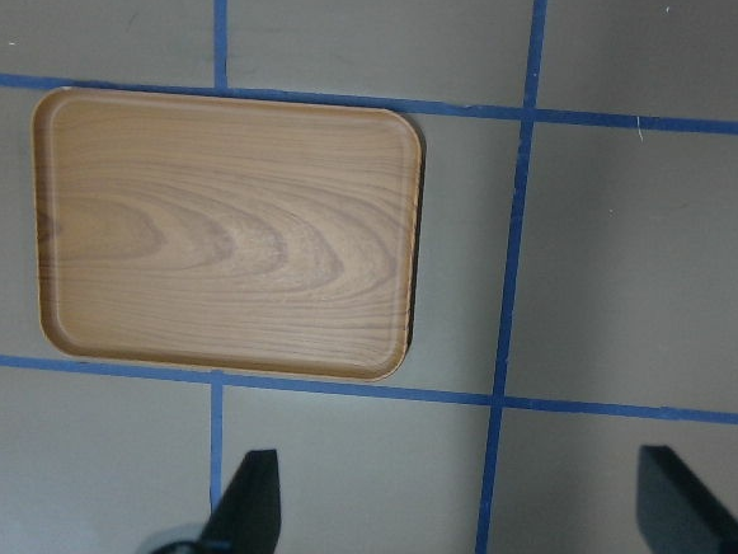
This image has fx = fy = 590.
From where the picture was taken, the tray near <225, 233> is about 48.4 cm away.
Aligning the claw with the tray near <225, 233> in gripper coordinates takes 16.4 cm left and 3.8 cm up.
